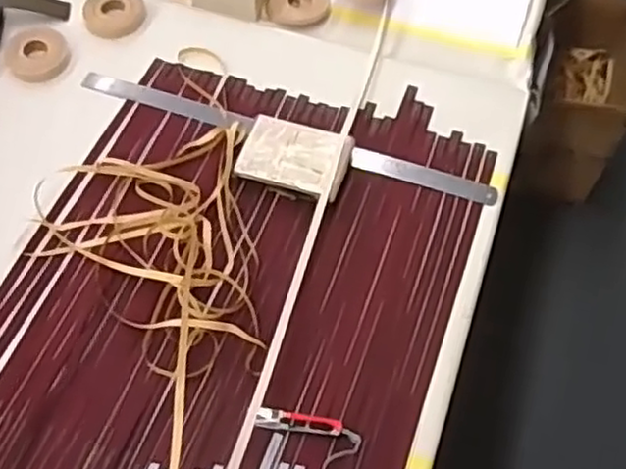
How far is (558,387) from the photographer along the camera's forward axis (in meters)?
1.642

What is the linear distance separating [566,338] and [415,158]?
0.893 meters

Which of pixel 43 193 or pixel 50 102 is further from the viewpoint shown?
pixel 50 102

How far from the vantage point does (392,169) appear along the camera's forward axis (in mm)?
997

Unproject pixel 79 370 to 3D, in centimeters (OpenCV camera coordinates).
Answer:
(-28.4, 16.5, 84.0)

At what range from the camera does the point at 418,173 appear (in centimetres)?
99.5

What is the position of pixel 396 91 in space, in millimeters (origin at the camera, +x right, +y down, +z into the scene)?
(125, -215, 1075)

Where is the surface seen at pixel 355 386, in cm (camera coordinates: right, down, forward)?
(4.9, 17.6, 82.9)

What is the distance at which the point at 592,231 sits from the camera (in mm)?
1800

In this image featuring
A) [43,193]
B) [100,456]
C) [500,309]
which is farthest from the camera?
[500,309]

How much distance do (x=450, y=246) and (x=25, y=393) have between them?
1.840 feet

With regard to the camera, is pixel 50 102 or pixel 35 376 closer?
pixel 35 376

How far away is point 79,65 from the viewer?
108.7cm

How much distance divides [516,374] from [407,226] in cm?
84.0

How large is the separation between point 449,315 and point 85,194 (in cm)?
51.4

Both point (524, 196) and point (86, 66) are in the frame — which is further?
point (524, 196)

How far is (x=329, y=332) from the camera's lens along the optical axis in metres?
0.865

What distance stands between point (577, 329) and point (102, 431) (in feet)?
4.114

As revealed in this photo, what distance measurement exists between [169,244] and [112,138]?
0.220 m

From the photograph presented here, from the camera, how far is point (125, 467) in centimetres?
76.9

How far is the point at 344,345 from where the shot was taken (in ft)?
2.810

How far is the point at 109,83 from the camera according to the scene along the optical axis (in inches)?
42.25

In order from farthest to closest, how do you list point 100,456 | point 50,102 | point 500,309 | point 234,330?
point 500,309, point 50,102, point 234,330, point 100,456
